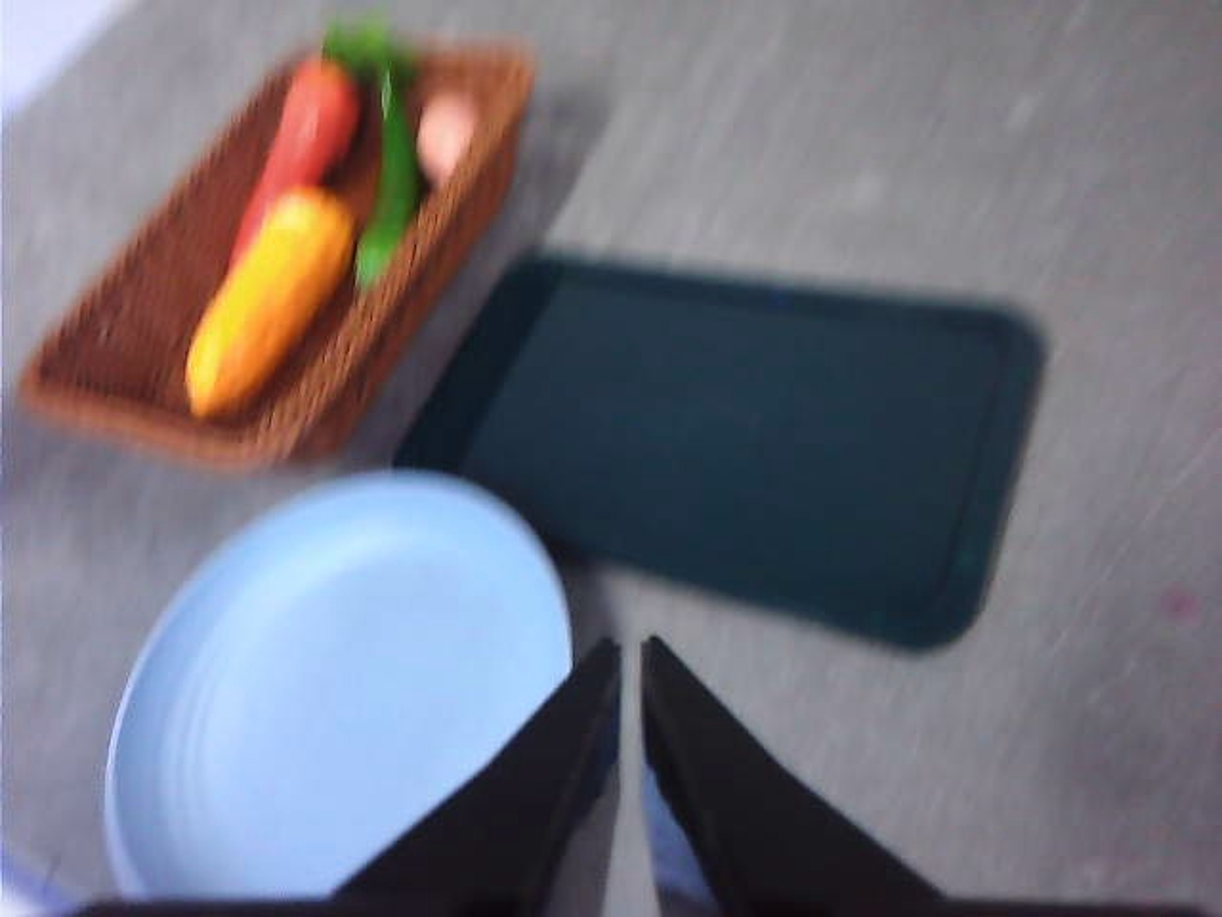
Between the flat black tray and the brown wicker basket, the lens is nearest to the flat black tray.
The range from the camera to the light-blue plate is 37.0 cm.
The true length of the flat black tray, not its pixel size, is 27.4 cm.
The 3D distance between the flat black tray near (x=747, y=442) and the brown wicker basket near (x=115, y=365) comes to 35.5 cm.
